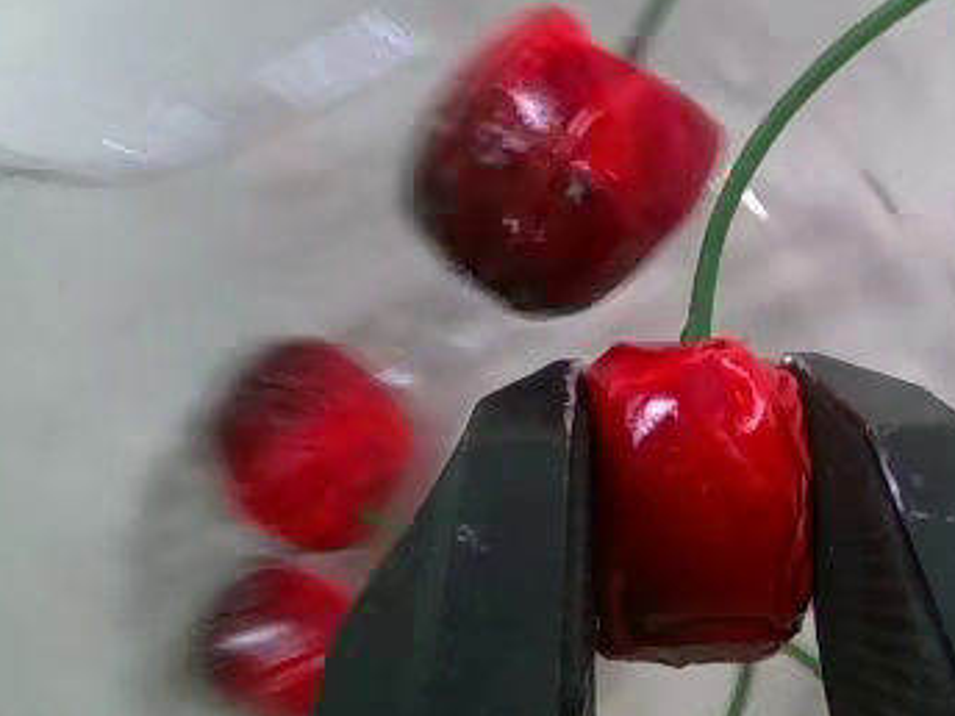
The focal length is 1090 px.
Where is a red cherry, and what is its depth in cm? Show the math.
Position in the image: (564, 162)
Opposite edges: (475, 276), (631, 64)
Apparent size = √((631 - 475)² + (276 - 64)²) = 263 px
True size ≈ 2.7 cm
Distance = focal length × true size / apparent size = 1090 × 2.7 / 263 = 11.2 cm
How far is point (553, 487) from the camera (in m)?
0.07
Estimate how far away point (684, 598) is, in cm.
8.6
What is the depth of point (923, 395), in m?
0.08
